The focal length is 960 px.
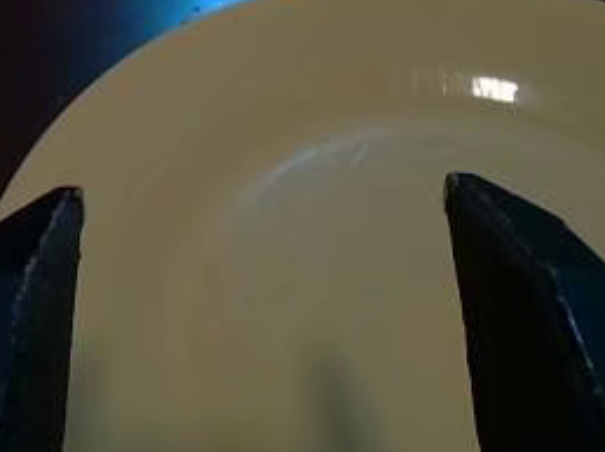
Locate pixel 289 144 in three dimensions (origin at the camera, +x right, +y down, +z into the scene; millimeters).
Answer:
(-3, -20, 232)

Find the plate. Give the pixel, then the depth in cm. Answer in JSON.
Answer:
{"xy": [240, 307], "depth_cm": 20.6}

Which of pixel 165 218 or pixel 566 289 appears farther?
pixel 165 218

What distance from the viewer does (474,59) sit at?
248mm

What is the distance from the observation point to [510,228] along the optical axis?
0.323 ft

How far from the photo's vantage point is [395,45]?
0.245 meters

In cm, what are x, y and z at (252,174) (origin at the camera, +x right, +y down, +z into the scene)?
(-1.2, -1.2, 22.5)

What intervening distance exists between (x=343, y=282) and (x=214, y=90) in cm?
5.5

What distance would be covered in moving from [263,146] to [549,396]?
0.150 metres

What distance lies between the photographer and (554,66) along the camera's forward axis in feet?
0.810

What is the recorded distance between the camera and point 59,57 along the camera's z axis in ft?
0.822

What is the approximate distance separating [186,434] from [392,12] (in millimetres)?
120

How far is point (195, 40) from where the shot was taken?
22.8 cm

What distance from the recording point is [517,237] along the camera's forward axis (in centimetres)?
9.7

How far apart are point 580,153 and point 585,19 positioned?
35mm

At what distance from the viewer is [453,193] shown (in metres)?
0.113
